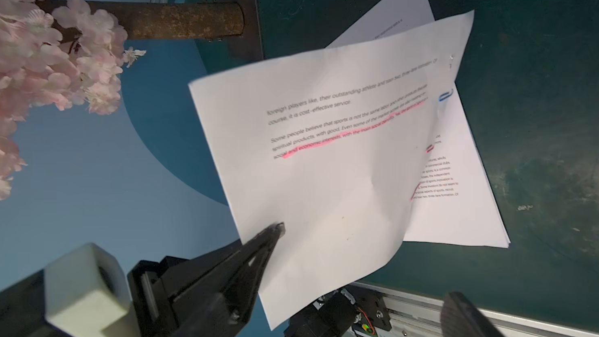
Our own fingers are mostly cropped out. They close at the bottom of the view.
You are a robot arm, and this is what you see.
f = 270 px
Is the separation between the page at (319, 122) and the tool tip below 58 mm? Nope
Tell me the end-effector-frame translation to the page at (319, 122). Left 8 mm / up 28 mm / forward 104 mm
